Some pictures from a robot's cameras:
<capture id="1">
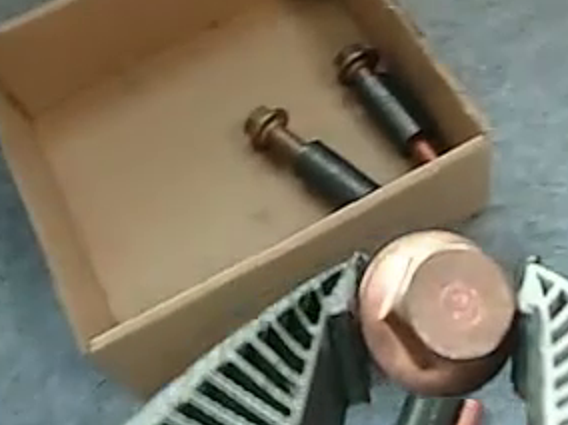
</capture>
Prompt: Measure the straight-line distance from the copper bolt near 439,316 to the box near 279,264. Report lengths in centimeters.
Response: ~19.3 centimeters

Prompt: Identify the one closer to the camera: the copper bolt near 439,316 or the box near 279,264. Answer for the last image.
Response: the copper bolt

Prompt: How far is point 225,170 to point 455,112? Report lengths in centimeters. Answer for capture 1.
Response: ~10.3 centimeters

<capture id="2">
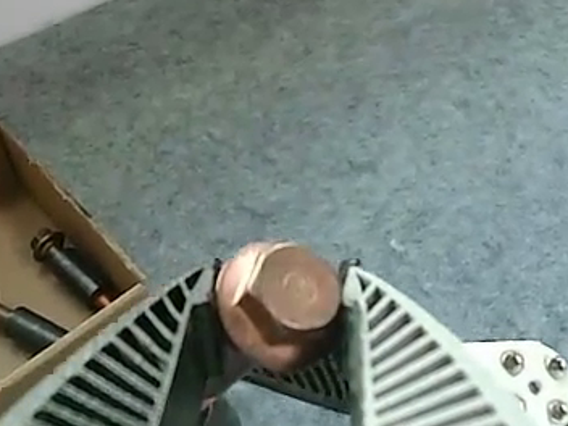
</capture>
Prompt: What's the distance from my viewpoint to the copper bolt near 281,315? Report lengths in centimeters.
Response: ~11.3 centimeters

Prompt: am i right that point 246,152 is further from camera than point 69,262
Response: yes

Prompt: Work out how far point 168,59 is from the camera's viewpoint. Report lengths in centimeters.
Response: ~50.2 centimeters

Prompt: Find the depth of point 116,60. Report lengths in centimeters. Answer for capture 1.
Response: ~40.3 centimeters

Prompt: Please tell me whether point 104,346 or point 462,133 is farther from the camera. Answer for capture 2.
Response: point 462,133

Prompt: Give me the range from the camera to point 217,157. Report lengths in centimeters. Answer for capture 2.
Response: ~45.1 centimeters

